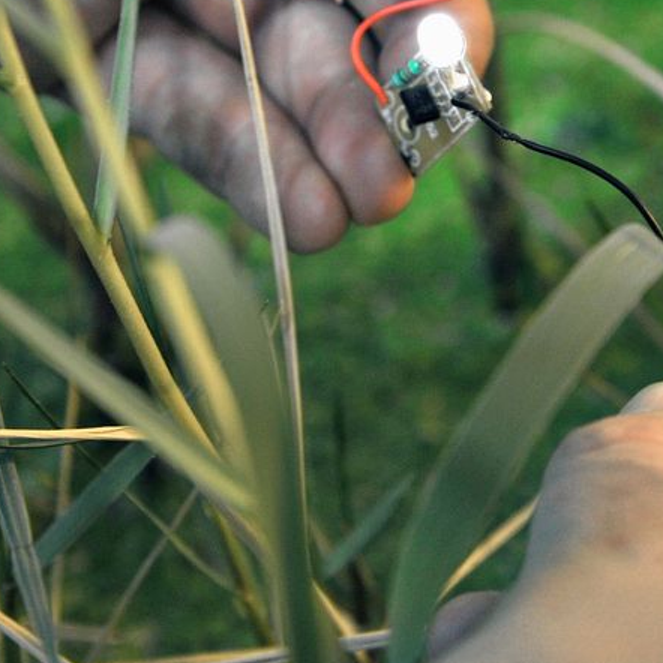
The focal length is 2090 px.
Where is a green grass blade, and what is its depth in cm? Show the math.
Pixel: (510, 425)
Edge pixels: (387, 662), (636, 228)
Size in pixels = sqrt((636 - 387)^2 + (662 - 228)^2) = 500 px
True size: about 6.3 cm
Depth = focal length * true size / size in pixels = 2090 * 6.3 / 500 = 26.3 cm
